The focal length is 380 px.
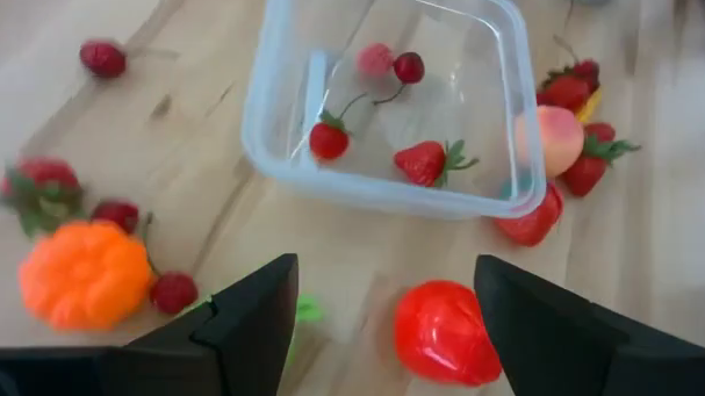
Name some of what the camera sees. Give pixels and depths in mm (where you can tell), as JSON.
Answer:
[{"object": "clear tupperware", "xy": [385, 108]}, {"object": "red ball", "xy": [445, 333], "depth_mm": 189}]

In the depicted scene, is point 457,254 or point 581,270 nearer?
point 457,254

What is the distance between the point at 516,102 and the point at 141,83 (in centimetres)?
24.7

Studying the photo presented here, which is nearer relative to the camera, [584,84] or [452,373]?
[452,373]

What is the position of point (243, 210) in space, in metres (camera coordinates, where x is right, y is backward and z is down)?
(-0.068, -0.235, 0.008)

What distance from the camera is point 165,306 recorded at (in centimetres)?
19.4

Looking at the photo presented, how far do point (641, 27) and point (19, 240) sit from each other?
0.582 meters

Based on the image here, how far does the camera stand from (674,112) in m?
0.374

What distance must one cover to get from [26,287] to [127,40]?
0.176 m

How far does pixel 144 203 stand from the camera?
0.222m

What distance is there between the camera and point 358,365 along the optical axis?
21.8 cm

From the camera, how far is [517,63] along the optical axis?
249 mm

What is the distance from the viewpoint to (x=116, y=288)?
175 millimetres

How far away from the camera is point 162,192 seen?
0.227 metres

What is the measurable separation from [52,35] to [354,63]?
8.08 inches

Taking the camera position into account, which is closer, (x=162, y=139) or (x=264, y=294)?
(x=264, y=294)

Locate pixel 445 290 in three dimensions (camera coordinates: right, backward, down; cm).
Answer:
(5.0, -20.3, 5.1)

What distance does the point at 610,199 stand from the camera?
0.312 metres
